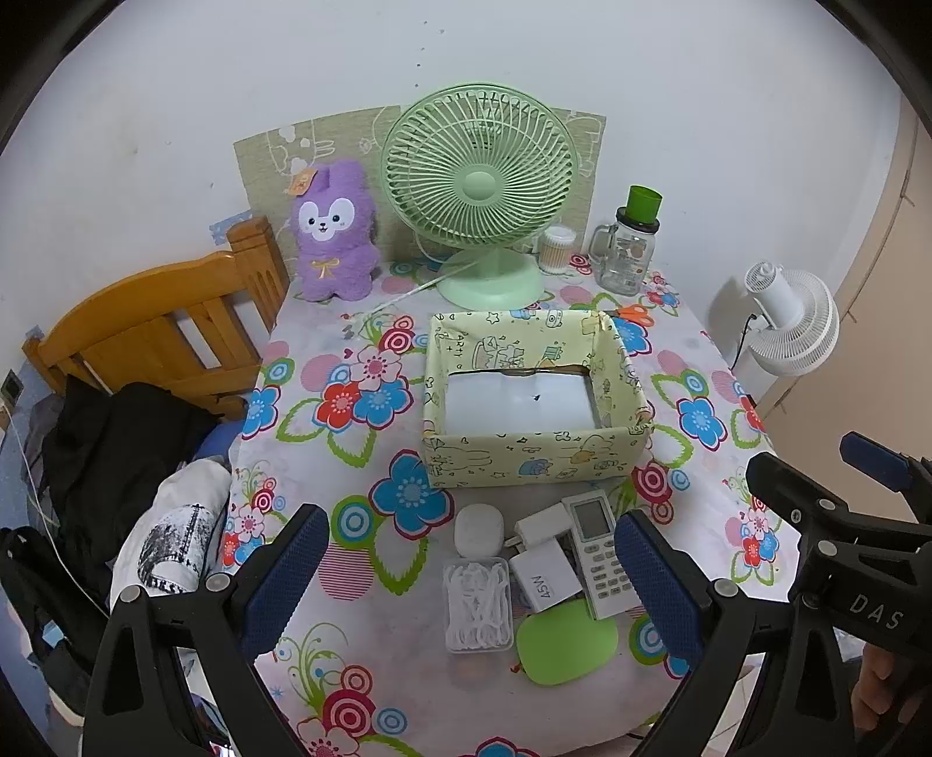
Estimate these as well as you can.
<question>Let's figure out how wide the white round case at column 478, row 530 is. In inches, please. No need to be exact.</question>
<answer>2 inches</answer>
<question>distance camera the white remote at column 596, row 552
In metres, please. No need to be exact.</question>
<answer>0.29 metres</answer>
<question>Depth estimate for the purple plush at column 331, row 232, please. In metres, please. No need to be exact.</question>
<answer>0.45 metres</answer>
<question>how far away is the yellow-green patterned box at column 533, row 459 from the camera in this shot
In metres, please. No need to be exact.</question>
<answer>0.30 metres</answer>
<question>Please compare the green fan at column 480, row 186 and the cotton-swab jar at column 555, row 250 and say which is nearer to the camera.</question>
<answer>the green fan</answer>
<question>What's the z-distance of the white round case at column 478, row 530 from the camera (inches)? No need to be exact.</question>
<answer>12 inches</answer>
